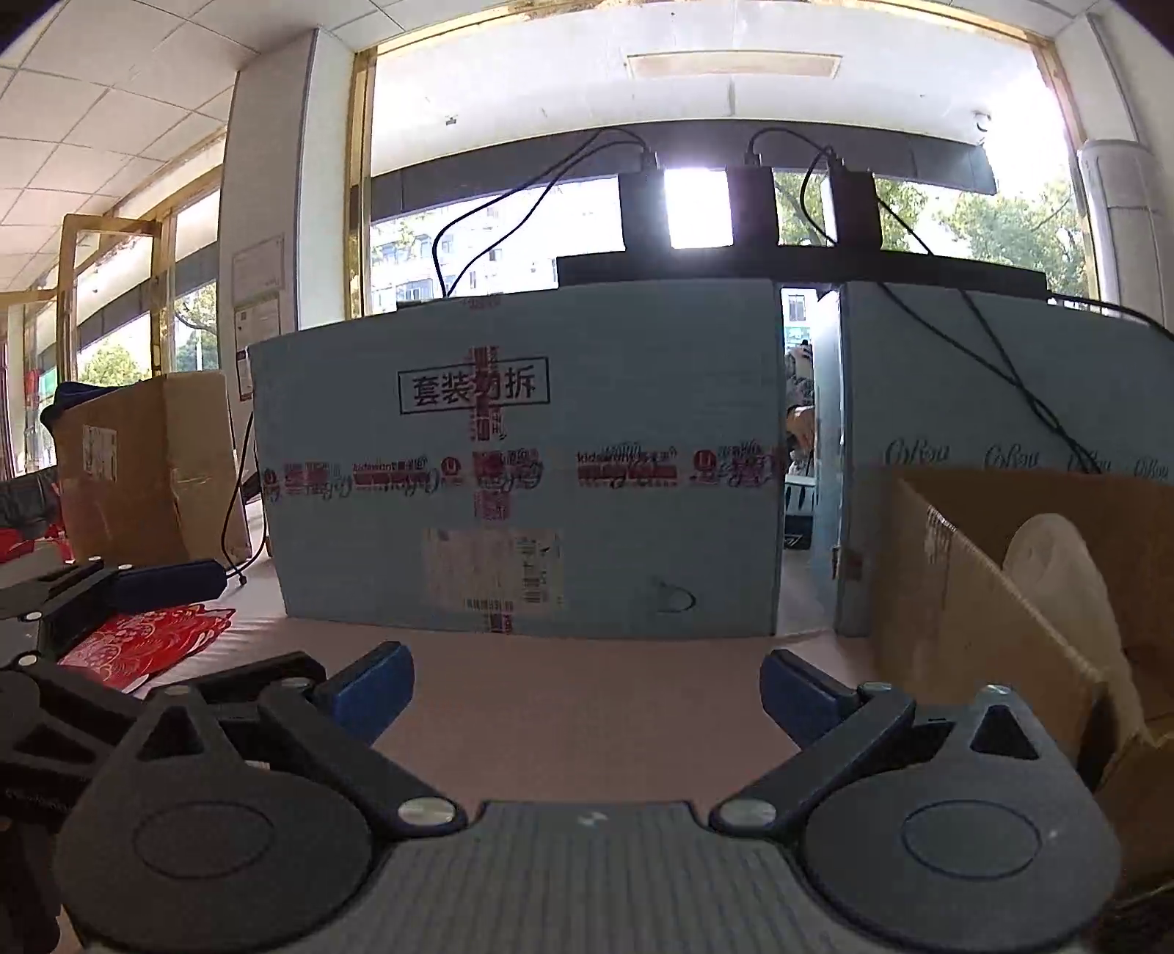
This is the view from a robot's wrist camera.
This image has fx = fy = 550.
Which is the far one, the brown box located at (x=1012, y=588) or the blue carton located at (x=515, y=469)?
The blue carton.
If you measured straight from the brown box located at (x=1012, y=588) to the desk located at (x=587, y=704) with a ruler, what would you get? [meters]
0.275 meters.
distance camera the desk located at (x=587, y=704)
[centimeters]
35.6 centimeters.
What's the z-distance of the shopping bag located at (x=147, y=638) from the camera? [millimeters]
429 millimeters.
